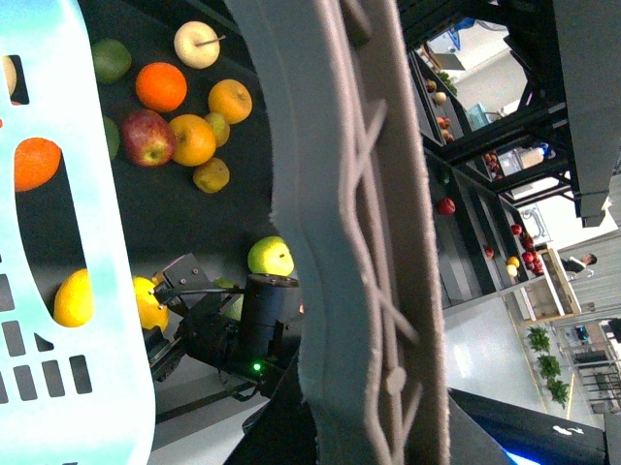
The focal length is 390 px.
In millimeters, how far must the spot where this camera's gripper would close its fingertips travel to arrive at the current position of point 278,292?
258

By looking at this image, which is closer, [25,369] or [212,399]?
[25,369]

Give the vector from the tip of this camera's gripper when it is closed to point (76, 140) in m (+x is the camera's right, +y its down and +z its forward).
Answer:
(-0.136, -0.073, 0.107)

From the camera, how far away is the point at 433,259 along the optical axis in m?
0.064

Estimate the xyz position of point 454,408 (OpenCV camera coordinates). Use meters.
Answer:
(0.026, 0.031, 0.069)

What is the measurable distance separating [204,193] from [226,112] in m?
0.168

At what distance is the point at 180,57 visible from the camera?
698 mm

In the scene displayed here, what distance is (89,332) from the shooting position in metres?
0.220

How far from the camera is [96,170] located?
0.688ft

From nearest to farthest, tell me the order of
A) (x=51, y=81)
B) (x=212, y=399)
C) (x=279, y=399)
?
(x=279, y=399) → (x=51, y=81) → (x=212, y=399)

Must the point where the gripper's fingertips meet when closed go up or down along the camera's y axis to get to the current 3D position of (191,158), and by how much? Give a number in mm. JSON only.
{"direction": "up", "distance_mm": 143}

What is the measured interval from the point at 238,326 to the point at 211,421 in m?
0.175

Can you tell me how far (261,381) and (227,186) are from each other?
421 mm

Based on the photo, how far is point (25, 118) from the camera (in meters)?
0.210

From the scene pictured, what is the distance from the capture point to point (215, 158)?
644 millimetres

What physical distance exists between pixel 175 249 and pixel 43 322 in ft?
1.106

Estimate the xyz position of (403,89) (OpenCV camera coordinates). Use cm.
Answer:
(1.5, -2.4, 6.2)

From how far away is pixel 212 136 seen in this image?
0.627m

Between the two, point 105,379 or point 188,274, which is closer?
point 105,379

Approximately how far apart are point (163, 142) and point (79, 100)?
0.350m

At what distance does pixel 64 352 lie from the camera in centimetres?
21.9

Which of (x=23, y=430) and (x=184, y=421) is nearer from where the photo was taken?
(x=23, y=430)

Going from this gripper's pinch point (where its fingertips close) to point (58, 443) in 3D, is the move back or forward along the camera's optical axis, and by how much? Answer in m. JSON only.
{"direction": "forward", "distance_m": 0.103}

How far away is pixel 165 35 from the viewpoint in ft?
2.299

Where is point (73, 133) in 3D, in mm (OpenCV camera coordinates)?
(-128, -56, 208)

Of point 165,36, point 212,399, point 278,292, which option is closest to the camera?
point 278,292

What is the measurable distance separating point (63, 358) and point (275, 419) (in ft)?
0.689
